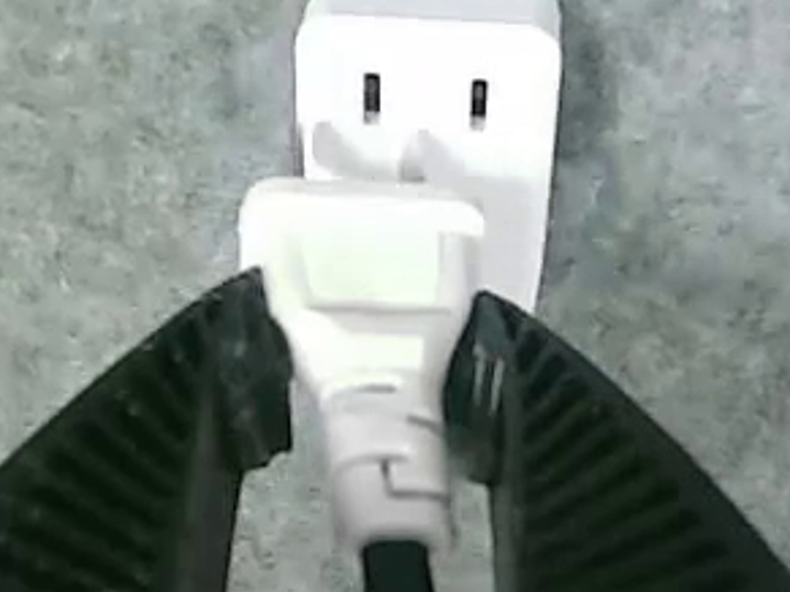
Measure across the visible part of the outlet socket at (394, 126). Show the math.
Real size ≈ 3.0 cm
Edge pixels: (298, 117), (554, 143)
Size in the image = √((554 − 298)² + (143 − 117)²) = 257 px
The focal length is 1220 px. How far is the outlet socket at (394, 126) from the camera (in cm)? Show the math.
Distance = focal length × real size ÷ size in the image = 1220 × 3.0 ÷ 257 = 14.2 cm
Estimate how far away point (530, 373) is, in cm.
11.5
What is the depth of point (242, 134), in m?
0.167
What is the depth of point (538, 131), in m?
0.141
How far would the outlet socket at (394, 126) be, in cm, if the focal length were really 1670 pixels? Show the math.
Distance = focal length × real size ÷ size in the image = 1670 × 3.0 ÷ 257 = 19.5 cm
